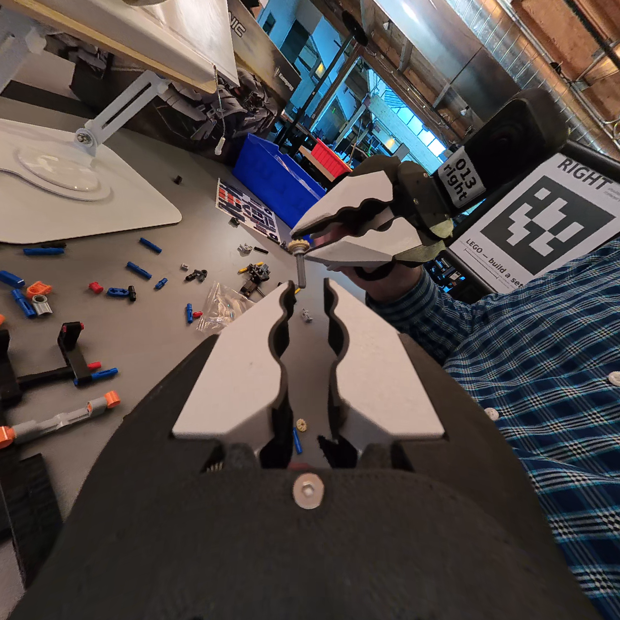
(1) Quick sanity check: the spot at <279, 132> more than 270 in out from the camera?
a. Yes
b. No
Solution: b. No
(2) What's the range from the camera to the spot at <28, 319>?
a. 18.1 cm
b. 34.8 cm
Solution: a. 18.1 cm
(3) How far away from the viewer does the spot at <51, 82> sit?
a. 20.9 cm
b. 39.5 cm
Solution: b. 39.5 cm
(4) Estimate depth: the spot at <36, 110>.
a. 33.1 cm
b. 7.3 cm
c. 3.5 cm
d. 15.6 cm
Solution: a. 33.1 cm
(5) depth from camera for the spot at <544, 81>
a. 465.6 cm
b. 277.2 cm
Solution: b. 277.2 cm
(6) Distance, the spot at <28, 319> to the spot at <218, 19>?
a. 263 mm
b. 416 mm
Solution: b. 416 mm
